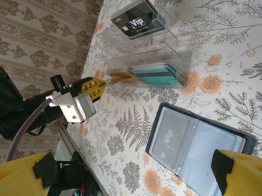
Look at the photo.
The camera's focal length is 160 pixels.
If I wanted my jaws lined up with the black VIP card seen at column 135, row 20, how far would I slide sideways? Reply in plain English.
Roughly 0.2 inches right for the black VIP card seen at column 135, row 20.
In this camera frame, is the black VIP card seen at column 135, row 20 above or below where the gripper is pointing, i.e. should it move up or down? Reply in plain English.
Up from the camera's view.
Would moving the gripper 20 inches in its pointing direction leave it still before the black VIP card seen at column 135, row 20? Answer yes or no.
no
